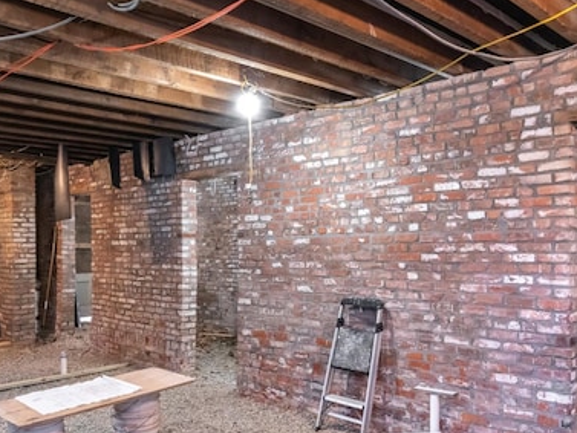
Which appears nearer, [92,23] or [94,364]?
[92,23]

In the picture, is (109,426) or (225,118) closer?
(109,426)

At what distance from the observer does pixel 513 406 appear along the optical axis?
3.46 m

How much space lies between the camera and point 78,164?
24.8 ft

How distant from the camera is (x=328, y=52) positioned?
356 centimetres

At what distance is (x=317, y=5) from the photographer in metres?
2.85

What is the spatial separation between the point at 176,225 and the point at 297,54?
278cm

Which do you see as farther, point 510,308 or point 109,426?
point 109,426

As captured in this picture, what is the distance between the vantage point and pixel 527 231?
3463mm

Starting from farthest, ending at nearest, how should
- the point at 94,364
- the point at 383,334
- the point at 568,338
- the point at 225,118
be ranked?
the point at 94,364 > the point at 225,118 > the point at 383,334 > the point at 568,338

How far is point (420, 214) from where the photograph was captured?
3.98 metres

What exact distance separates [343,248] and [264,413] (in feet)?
5.15

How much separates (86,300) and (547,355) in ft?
24.4

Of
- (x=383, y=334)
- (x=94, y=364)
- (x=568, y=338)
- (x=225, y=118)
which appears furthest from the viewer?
(x=94, y=364)

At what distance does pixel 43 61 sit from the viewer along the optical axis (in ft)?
12.6

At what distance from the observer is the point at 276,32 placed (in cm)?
325

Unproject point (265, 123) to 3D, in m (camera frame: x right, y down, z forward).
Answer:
(-0.21, -0.85, 5.16)

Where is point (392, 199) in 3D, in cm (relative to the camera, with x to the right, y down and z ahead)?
(77, -12, 414)

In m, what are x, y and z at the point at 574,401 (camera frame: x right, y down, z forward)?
(1.73, 1.12, 3.30)

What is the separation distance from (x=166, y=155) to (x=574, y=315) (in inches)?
169

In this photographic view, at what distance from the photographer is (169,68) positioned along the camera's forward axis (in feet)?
13.6

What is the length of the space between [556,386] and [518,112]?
171cm

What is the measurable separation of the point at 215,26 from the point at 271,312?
2540 mm
